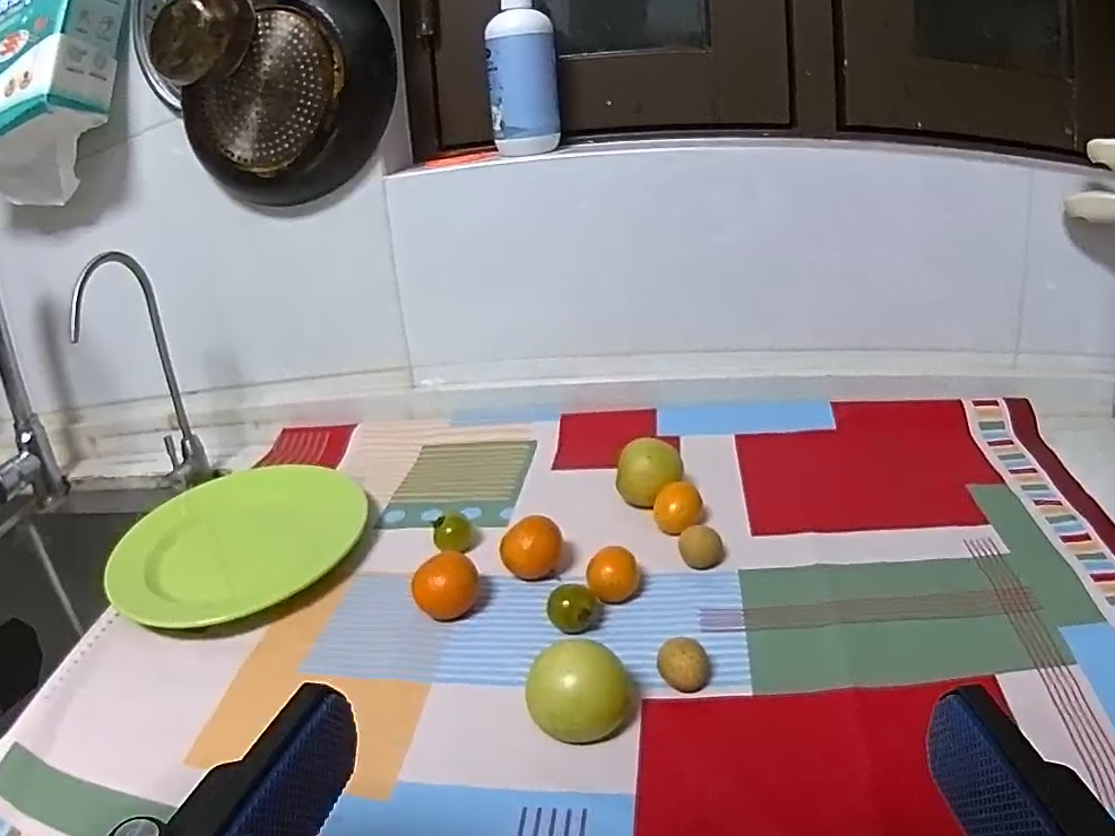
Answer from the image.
Reading the photo as a north-up map, which of the large yellow-green fruit located at 647,460 or the large green fruit located at 578,689 would you reach first when walking in from its southern edge?
the large green fruit
Trimming the picture from its left side, which would disappear sooner: the large yellow-green fruit located at 647,460 or the orange located at 447,582?
the orange
